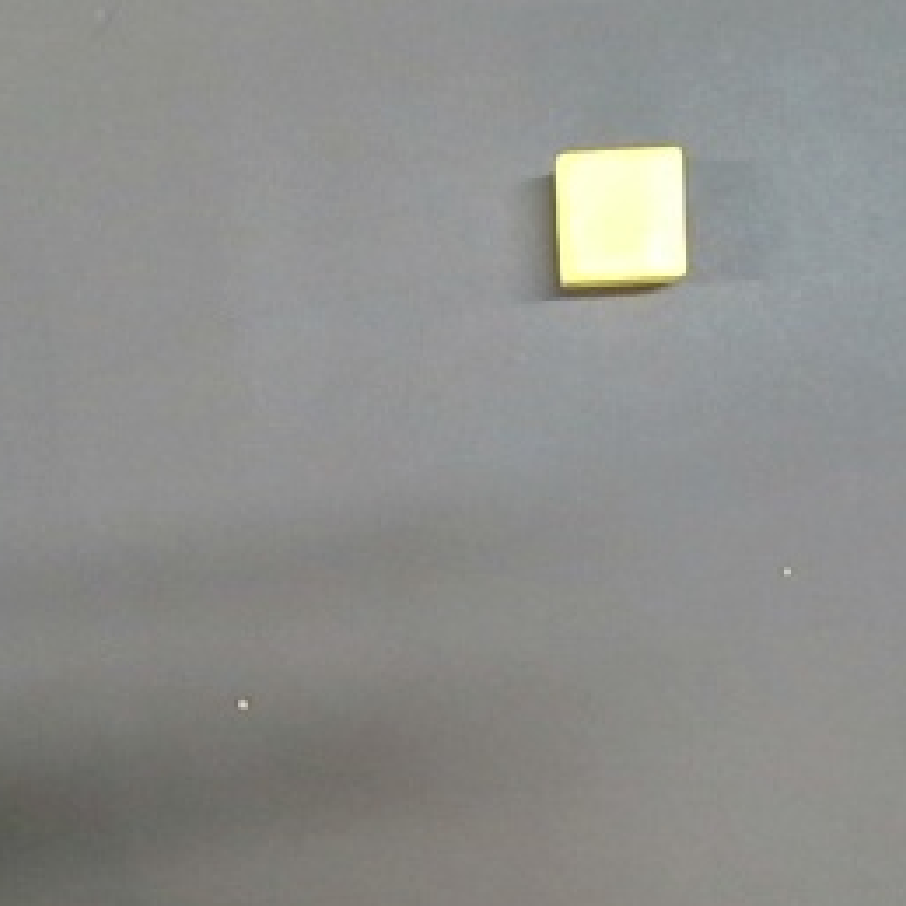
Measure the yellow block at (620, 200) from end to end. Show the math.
Actual size ≈ 5.0 cm
Opposite edges: (620, 152), (620, 285)
Size in pixels = 285 - 152 = 133 px
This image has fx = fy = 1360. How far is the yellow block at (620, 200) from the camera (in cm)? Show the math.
Depth = focal length × actual size / size in pixels = 1360 × 5.0 / 133 = 51.1 cm
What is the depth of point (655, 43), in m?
0.548
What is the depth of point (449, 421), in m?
0.572
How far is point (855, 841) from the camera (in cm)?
59.1
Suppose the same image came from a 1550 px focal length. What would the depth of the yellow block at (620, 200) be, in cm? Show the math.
Depth = focal length × actual size / size in pixels = 1550 × 5.0 / 133 = 58.3 cm
